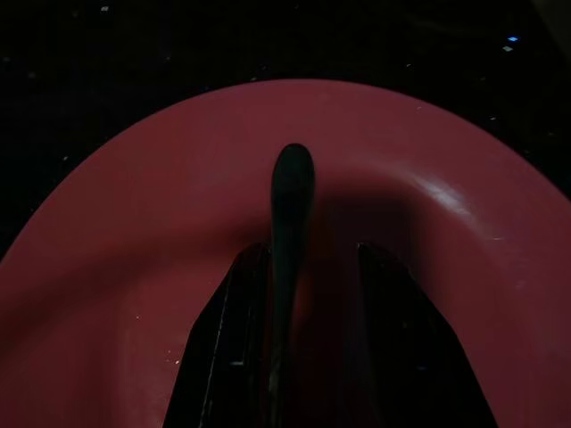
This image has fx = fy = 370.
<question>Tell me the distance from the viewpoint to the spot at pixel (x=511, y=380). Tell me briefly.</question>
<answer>The spot at pixel (x=511, y=380) lies at roughly 11.8cm from the camera.</answer>
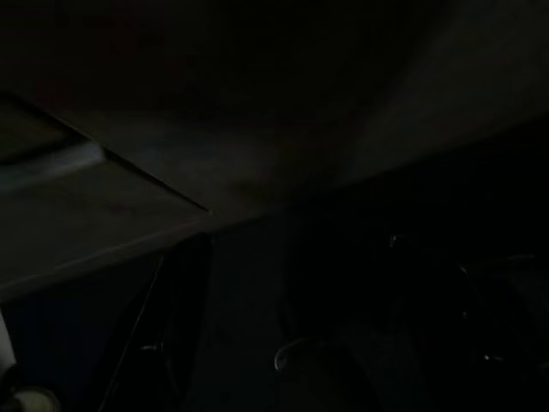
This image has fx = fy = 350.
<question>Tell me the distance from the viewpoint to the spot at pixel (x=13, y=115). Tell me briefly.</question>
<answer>The spot at pixel (x=13, y=115) lies at roughly 12.4cm from the camera.</answer>
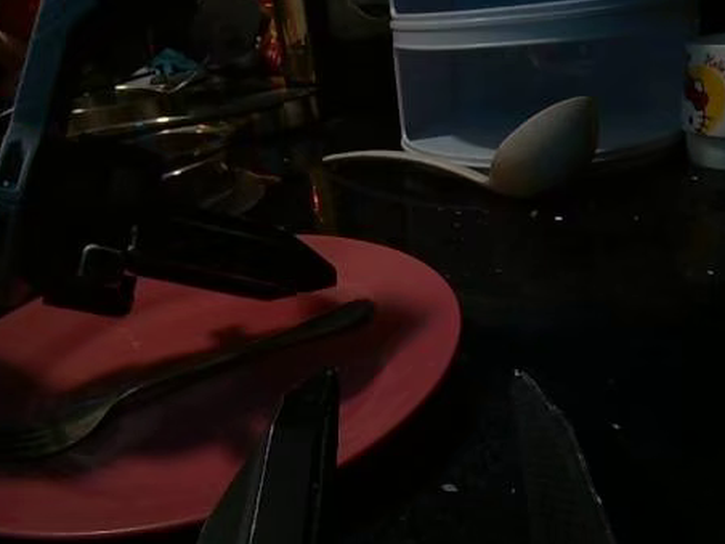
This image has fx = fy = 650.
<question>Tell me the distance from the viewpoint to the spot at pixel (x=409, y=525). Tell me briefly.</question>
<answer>The spot at pixel (x=409, y=525) lies at roughly 19.0cm from the camera.</answer>
